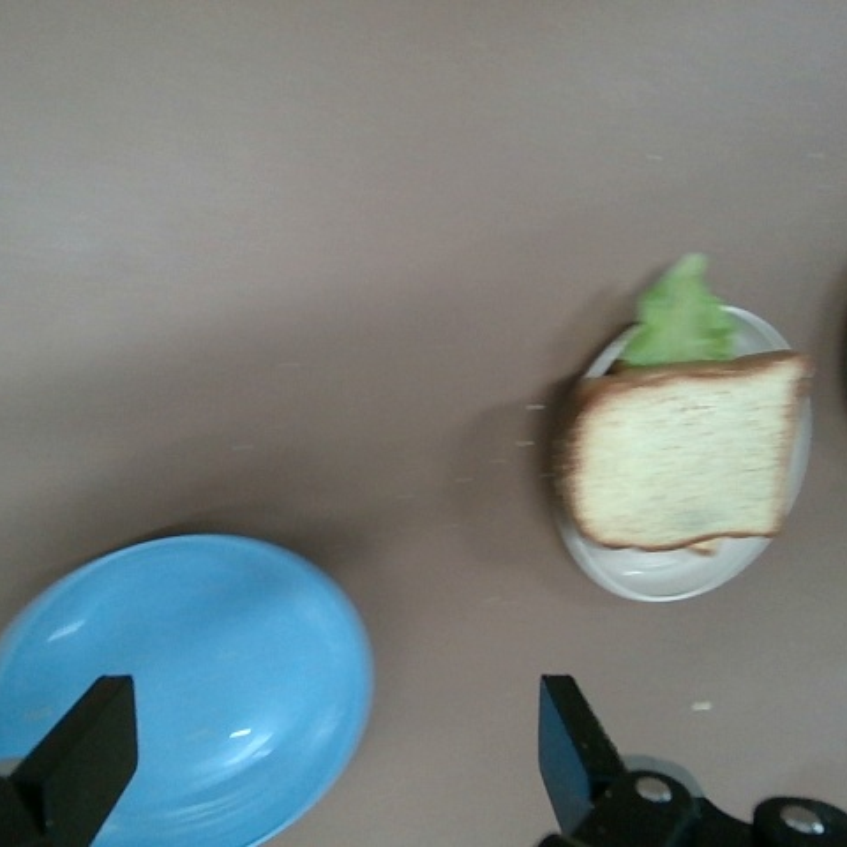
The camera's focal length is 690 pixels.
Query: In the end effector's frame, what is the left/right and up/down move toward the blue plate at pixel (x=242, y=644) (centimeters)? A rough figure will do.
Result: Left: 7 cm, down: 8 cm
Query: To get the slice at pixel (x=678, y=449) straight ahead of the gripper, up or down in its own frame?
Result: Up
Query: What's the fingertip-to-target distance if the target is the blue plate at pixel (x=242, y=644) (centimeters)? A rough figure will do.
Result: 24 cm
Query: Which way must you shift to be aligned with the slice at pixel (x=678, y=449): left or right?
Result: Right
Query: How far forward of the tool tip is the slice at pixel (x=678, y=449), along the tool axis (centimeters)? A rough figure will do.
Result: 26 cm
